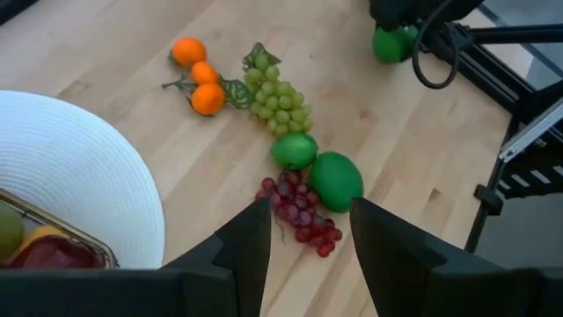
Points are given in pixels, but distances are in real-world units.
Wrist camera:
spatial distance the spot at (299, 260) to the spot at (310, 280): 3.0 cm
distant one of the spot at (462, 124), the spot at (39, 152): the spot at (462, 124)
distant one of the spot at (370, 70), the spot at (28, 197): the spot at (370, 70)
